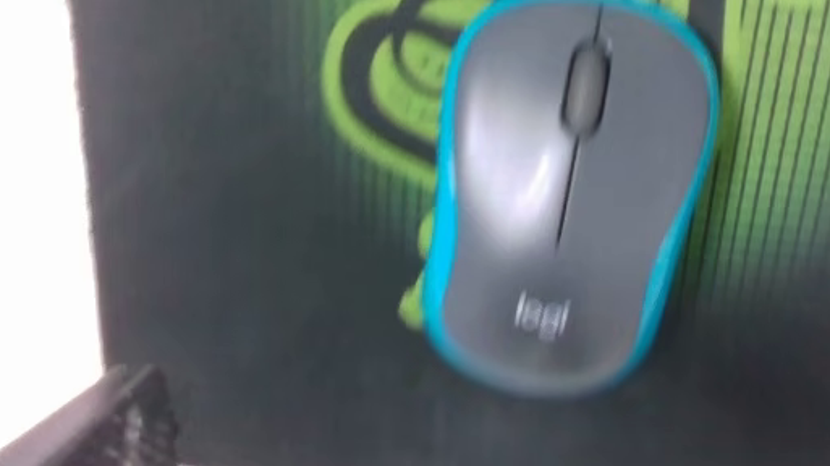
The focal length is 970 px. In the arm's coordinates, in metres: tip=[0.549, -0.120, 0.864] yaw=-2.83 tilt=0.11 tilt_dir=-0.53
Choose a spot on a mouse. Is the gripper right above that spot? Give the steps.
Mouse: at (580, 115)
Spot straight below the gripper: (556, 214)
Offset right in the image: about 0.005 m
Offset up in the image: about 0.019 m
Image right, in the arm's axes = (cos(yaw), sin(yaw)) = (cos(-2.83), sin(-2.83)) = (-0.952, -0.307)
Image up, in the arm's axes = (-sin(yaw), cos(yaw)) = (0.307, -0.952)
Move = offset right * image right + offset up * image up = 0.005 * (-0.952, -0.307) + 0.019 * (0.307, -0.952) = (0.001, -0.020) m
Goal = tip + move = (0.549, -0.120) + (0.001, -0.020) = (0.550, -0.140) m
Distance to move = sqrt(0.001^2 + (-0.020)^2) = 0.02002 m
Lined up (within 0.02 m)? 0.02002 >= 0.02, so no
